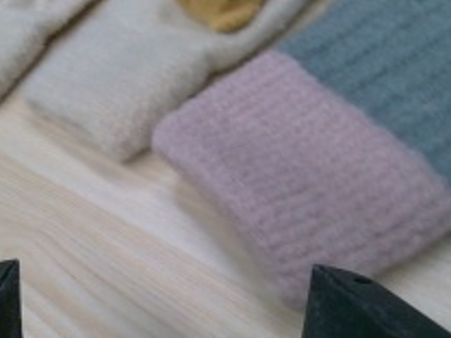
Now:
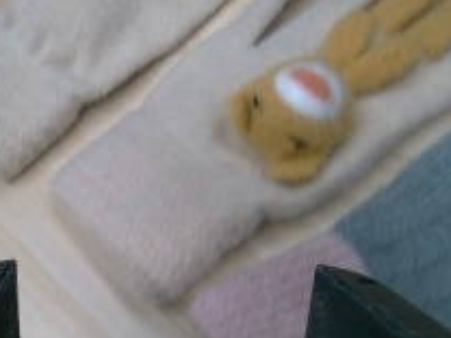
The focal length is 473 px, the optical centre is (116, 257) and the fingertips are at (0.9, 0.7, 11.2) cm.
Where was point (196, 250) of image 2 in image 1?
[152, 96]
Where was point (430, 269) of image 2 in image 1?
[362, 58]
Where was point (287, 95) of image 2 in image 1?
out of view
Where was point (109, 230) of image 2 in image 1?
[74, 102]
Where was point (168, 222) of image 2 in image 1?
[124, 81]
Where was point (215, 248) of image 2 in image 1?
[169, 92]
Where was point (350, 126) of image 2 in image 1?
out of view
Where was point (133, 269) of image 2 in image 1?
[98, 125]
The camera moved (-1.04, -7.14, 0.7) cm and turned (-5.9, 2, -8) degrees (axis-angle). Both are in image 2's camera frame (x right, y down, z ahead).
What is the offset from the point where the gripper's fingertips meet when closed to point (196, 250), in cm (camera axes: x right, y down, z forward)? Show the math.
Match in image 1: (152, 96)
Lens distortion: small
Without the rotation = (152, 96) rotated by (5.9, -2, 8) degrees = (163, 46)
Disparity in y = 46 - 250 = -204 px
Pixels from centre = 46 - 257 = -211 px
Depth = (focal length × move down - pixels from centre × move ahead) / disparity = (473 × (-7.14) - (-211) × 0.7) / (-204) = (-3377.22 - (-147.7)) / (-204) = -3229.52 / (-204) = 15.8 cm
Right of the camera = (x - centre x) × depth / focal length = (196 - 116) × 15.8 / 473 = 2.7 cm
Down from the camera = (y - centre y) × depth / focal length = (250 - 257) × 15.8 / 473 = -0.2 cm
Offset = (right, down, depth) - fingertips = (2.7, -0.2, 15.8) - (0.9, 0.7, 11.2) = (1.8, -0.9, 4.6) cm
Between the fingers? no
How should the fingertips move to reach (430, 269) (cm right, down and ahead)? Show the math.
Match in image 1: (362, 58)
Lens distortion: small
Without the rotation = (362, 58) rotated by (5.9, -2, 8) degrees = (381, 39)
Disparity in y = 39 - 269 = -230 px
Pixels from centre = 39 - 257 = -218 px
Depth = (focal length × move down - pixels from centre × move ahead) / disparity = (473 × (-7.14) - (-218) × 0.7) / (-230) = (-3377.22 - (-152.6)) / (-230) = -3224.62 / (-230) = 14.0 cm
Right of the camera = (x - centre x) × depth / focal length = (430 - 116) × 14.0 / 473 = 9.3 cm
Down from the camera = (y - centre y) × depth / focal length = (269 - 257) × 14.0 / 473 = 0.4 cm
Offset = (right, down, depth) - fingertips = (9.3, 0.4, 14.0) - (0.9, 0.7, 11.2) = (8.4, -0.3, 2.8) cm
Between the fingers? no
